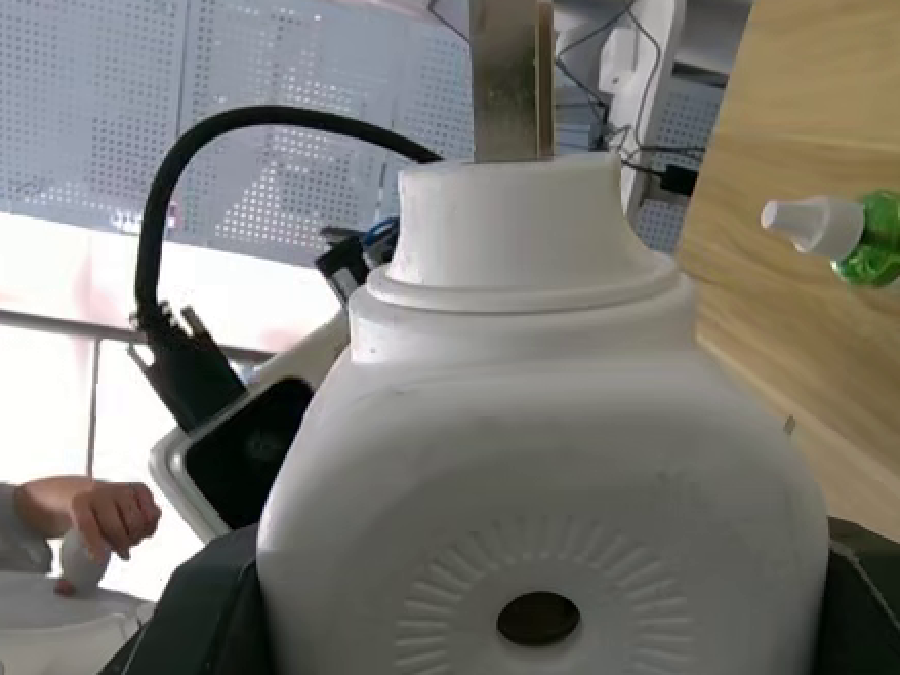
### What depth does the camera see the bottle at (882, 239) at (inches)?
14.7 inches

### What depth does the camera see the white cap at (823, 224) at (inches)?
14.6 inches

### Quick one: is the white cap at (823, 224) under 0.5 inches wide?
no

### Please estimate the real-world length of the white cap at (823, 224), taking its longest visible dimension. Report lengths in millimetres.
43 millimetres

